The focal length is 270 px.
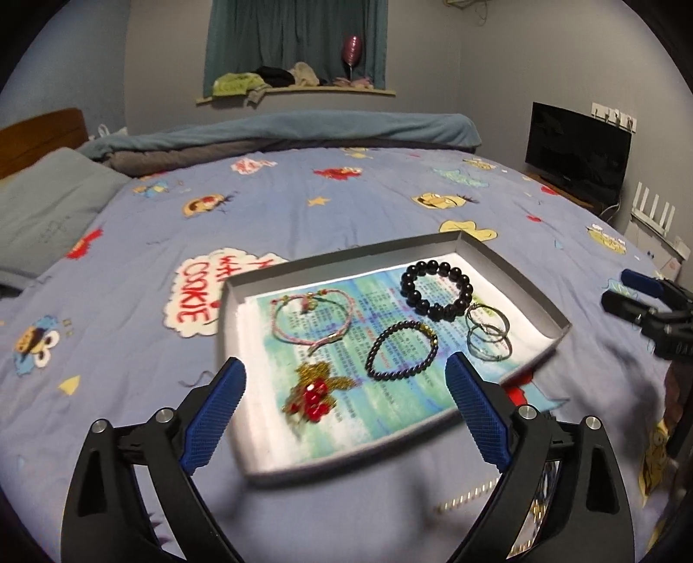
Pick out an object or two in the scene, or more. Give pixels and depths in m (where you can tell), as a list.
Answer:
- shallow grey tray (347, 256): 0.285 m
- pink cord bracelet (299, 340)
- pillow (39, 208)
- thin dark bead bracelet (392, 376)
- dark screen (576, 152)
- rolled duvet (282, 130): 0.883 m

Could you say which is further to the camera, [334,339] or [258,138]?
[258,138]

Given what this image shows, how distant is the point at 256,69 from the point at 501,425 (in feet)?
8.856

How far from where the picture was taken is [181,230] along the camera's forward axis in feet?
1.317

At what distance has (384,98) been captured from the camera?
185.0cm

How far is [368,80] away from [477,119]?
3.305 ft

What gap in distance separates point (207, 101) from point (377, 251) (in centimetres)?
210.8

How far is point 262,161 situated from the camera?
29.93 inches

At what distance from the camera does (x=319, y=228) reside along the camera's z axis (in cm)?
39.7

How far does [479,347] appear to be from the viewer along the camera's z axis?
219mm

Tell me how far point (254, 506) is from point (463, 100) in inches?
108.38

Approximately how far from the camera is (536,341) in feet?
0.705

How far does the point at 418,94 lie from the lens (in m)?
1.855

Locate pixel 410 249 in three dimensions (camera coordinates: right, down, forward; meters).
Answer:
(0.077, -0.044, 0.310)

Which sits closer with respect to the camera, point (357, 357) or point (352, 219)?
point (357, 357)

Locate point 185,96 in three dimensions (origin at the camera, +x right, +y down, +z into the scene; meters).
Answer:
(-1.237, -1.461, 1.382)

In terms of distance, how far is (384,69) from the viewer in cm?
167.1

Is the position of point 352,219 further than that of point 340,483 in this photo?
Yes
